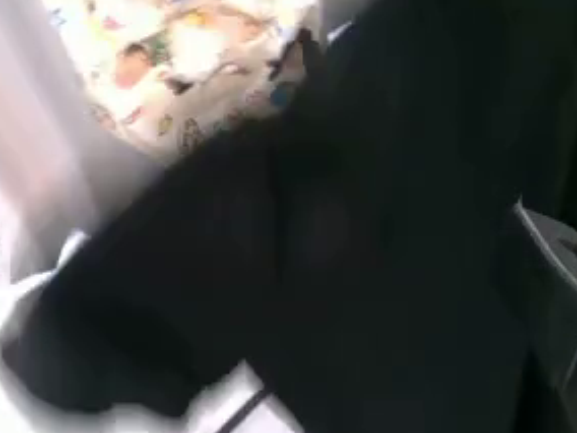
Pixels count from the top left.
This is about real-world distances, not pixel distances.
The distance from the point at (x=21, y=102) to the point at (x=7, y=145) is 0.10 m.
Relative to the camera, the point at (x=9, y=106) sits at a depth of 1.28 m.
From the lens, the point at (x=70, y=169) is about 1.47 m away.
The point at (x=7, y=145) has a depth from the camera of 1.32 m.
